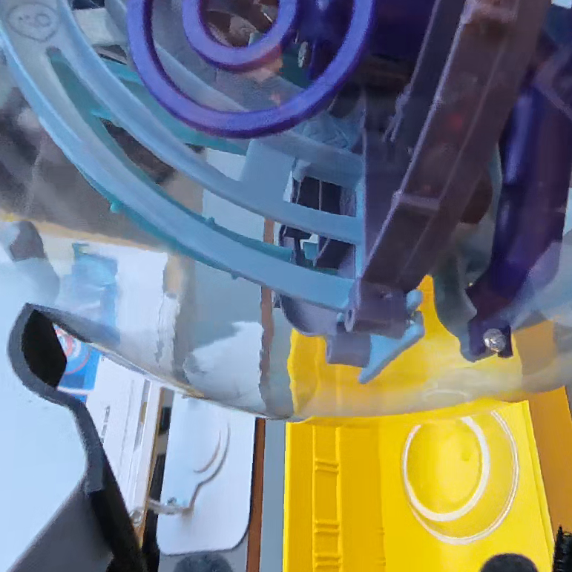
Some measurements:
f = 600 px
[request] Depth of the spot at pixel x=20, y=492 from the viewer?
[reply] Roughly 7.5 centimetres
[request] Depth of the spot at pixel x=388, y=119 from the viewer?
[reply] Roughly 6.2 centimetres
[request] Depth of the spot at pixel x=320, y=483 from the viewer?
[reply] Roughly 49.9 centimetres
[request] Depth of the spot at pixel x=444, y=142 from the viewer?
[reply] Roughly 6.0 centimetres
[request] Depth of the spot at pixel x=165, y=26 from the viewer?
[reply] Roughly 6.4 centimetres
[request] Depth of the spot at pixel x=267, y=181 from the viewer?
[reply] Roughly 6.8 centimetres
